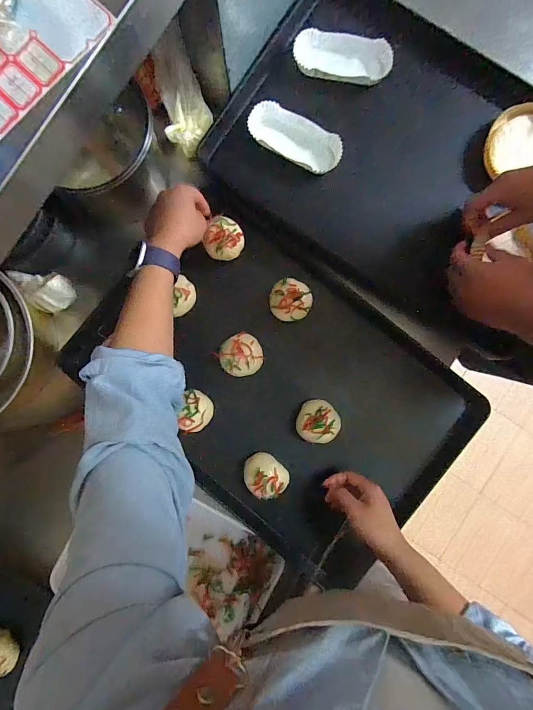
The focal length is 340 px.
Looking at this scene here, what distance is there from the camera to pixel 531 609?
1.358 metres

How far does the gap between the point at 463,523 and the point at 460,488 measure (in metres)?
0.145

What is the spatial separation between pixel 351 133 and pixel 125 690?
694 mm

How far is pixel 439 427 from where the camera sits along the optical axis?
569mm

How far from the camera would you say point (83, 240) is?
0.579 metres

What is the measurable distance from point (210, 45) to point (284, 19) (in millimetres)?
147

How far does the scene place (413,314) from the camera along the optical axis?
1.855 ft

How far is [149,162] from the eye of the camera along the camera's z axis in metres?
0.534

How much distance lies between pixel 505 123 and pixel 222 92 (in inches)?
18.59

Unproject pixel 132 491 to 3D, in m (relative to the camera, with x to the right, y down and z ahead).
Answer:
(-0.102, 0.104, 0.257)

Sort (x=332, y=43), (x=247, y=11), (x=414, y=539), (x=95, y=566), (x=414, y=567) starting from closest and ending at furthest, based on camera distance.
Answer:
(x=95, y=566)
(x=414, y=567)
(x=247, y=11)
(x=332, y=43)
(x=414, y=539)

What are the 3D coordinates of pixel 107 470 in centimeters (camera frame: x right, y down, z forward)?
(-12.9, 9.3, 27.3)

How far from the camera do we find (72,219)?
0.552 meters

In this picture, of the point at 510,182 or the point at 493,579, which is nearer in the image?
the point at 510,182

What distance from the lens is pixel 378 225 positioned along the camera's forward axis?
57.2cm

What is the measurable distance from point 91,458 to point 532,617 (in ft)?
6.169

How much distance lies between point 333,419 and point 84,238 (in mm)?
515

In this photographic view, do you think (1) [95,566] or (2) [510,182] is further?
(2) [510,182]

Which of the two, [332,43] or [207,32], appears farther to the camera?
[332,43]

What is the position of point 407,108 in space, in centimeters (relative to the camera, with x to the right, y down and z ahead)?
(23.3, -40.7, 55.8)

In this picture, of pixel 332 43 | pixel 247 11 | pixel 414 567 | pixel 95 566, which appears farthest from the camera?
pixel 332 43

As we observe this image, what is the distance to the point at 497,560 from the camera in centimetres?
138.9

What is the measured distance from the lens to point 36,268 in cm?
52.7
